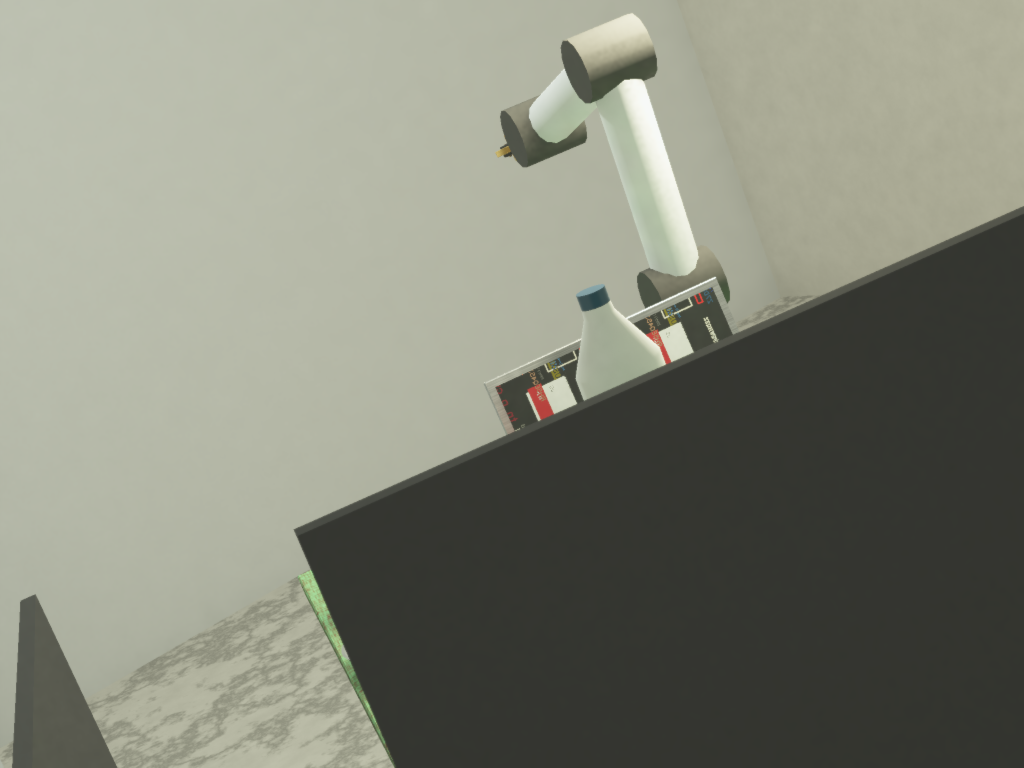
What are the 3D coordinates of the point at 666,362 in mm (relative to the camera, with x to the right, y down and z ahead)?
(180, -25, 2152)

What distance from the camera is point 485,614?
51.34 inches

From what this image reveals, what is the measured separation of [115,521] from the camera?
4664 millimetres

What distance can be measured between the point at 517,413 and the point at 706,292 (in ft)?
0.89

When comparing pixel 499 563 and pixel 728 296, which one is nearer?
pixel 499 563

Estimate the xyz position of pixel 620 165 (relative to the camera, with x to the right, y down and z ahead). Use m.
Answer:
(0.131, -0.263, 2.221)

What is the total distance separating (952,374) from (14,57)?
360.0 centimetres

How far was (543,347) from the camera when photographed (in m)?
5.36

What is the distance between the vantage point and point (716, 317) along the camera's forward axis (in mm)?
2169

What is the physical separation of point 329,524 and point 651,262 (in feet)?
3.51

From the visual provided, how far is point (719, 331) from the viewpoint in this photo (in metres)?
2.17

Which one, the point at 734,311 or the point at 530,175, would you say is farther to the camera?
the point at 734,311

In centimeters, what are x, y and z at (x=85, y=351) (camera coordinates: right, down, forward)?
(-106.9, -8.1, 461.9)

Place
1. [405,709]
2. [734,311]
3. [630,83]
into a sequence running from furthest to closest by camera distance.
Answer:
1. [734,311]
2. [630,83]
3. [405,709]

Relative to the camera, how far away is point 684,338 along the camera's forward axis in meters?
2.16

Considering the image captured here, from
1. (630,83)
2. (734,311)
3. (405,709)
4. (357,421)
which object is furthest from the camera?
(734,311)

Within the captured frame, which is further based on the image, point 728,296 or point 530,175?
point 530,175

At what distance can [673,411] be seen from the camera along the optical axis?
131.5 centimetres

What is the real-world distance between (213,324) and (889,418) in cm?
361.0

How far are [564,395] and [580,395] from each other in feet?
0.06

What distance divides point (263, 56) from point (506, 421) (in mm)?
2991

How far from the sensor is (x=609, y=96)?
7.156 feet

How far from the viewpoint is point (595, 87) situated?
215.9cm
